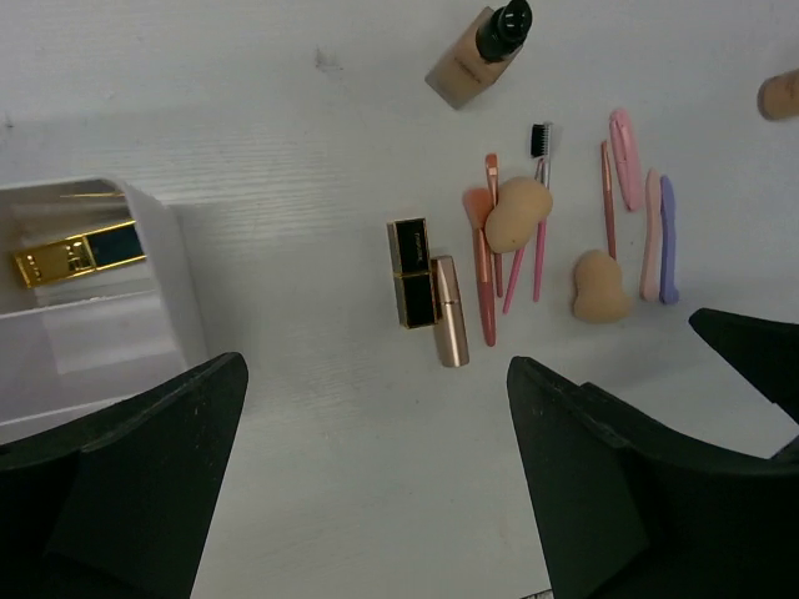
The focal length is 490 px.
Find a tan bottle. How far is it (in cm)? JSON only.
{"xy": [778, 99], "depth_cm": 38.4}
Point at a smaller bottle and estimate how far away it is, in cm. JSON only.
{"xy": [487, 49], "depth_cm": 26.4}
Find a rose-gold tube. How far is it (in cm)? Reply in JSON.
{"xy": [451, 330], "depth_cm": 34.6}
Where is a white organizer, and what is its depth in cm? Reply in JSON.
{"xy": [90, 342], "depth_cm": 30.7}
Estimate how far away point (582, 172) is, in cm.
37.1
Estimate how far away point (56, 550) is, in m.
0.068
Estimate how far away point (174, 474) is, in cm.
10.3
